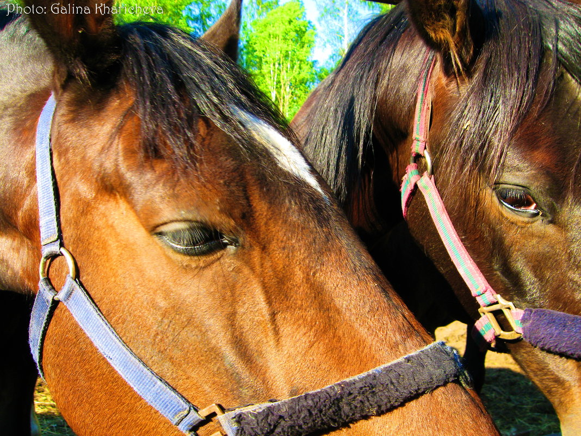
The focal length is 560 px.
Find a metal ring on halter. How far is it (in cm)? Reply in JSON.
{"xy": [49, 259], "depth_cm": 43.1}
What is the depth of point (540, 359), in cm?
57.7
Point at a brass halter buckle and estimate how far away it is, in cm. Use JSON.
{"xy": [509, 317], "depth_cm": 56.9}
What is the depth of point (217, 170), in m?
0.404
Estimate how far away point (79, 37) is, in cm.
41.9
